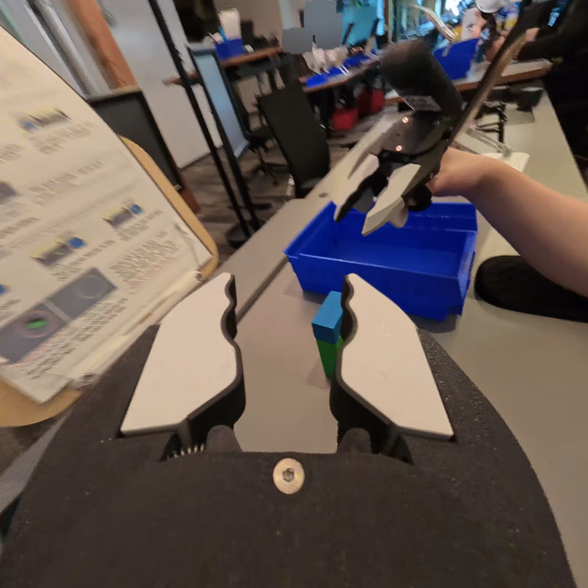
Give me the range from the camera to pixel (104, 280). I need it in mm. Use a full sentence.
Pixel (104, 280) lies at roughly 334 mm from the camera.
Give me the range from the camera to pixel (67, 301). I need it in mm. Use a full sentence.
Pixel (67, 301) lies at roughly 306 mm from the camera.
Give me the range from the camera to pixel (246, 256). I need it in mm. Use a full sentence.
Pixel (246, 256) lies at roughly 702 mm from the camera.
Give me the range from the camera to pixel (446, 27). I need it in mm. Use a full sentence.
Pixel (446, 27) lies at roughly 1621 mm from the camera.
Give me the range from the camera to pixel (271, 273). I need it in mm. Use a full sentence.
Pixel (271, 273) lies at roughly 622 mm from the camera.
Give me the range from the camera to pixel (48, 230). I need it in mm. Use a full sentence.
Pixel (48, 230) lies at roughly 300 mm from the camera.
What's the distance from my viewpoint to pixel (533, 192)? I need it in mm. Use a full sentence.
Pixel (533, 192) lies at roughly 319 mm from the camera.
